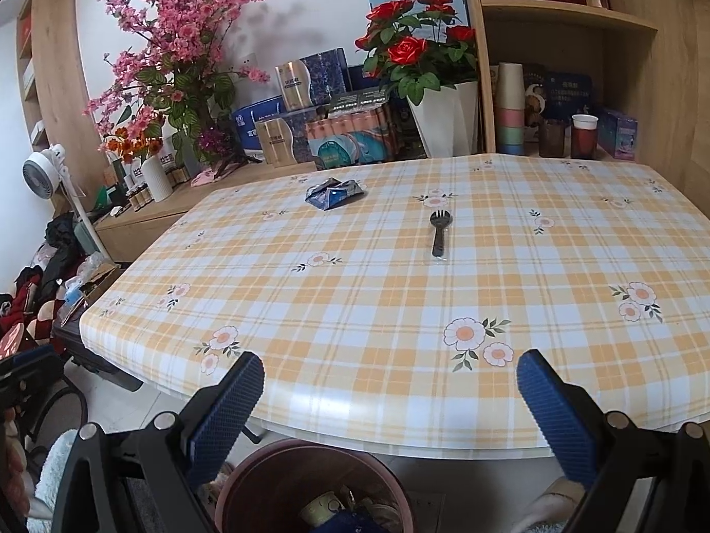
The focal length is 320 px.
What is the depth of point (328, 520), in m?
0.39
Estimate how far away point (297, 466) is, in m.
0.40
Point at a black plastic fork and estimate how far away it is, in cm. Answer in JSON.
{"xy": [438, 234], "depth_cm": 42.0}
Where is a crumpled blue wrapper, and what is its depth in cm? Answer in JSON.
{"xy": [335, 193], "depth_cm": 54.0}
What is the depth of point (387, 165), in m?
0.68
